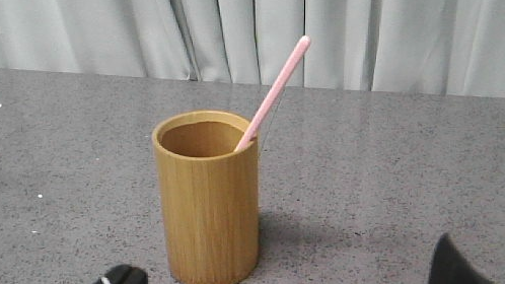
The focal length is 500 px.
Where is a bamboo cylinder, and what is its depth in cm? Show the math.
Position in the image: (207, 180)
Opposite edges: (162, 205), (256, 193)
Size in pixels = sqrt((256 - 162)^2 + (205 - 193)^2) = 95 px
Actual size: about 7.5 cm
Depth = focal length * actual size / size in pixels = 500 * 7.5 / 95 = 39.5 cm
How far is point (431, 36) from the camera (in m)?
0.745
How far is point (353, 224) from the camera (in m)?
0.501
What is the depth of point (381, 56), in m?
0.762
